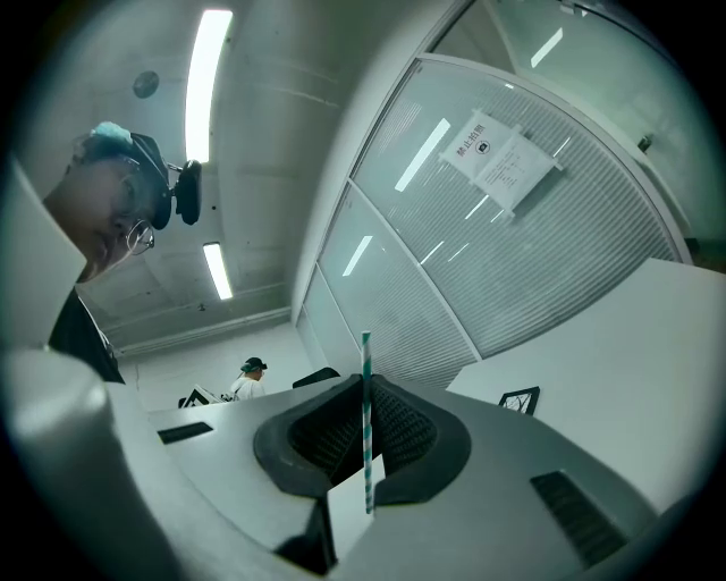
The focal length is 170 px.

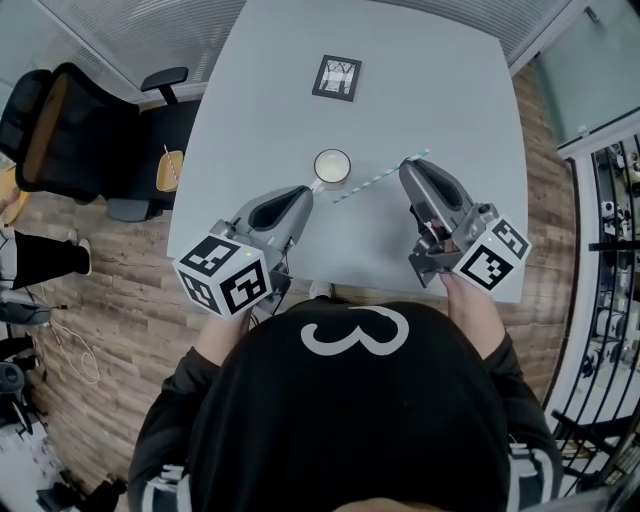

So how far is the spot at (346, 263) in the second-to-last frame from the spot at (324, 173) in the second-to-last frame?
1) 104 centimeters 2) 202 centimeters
1)
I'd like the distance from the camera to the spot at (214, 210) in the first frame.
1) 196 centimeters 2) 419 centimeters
1)
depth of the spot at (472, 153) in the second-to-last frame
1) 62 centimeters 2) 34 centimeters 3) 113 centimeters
1)
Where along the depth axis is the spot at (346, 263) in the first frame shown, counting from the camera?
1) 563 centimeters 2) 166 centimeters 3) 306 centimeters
2)
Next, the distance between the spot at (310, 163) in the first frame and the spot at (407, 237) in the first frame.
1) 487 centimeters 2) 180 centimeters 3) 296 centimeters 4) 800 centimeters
2)
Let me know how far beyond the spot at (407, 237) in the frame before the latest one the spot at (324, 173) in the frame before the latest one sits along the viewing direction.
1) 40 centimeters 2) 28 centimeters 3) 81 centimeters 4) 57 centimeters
4)
